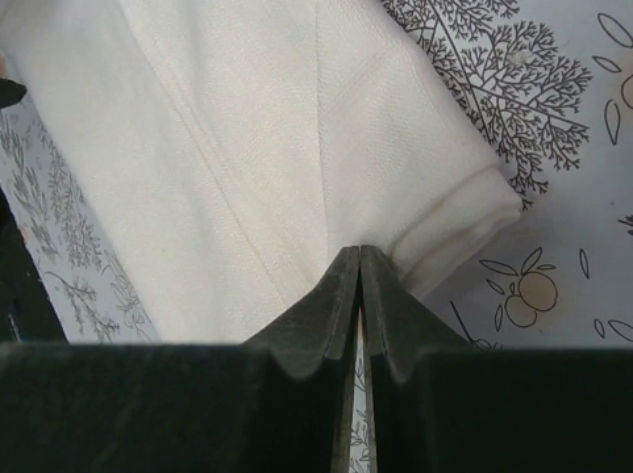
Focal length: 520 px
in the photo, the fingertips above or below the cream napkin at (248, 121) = below
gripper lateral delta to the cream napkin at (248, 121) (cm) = 3.8 left
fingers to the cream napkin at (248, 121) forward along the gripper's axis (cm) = 4.8
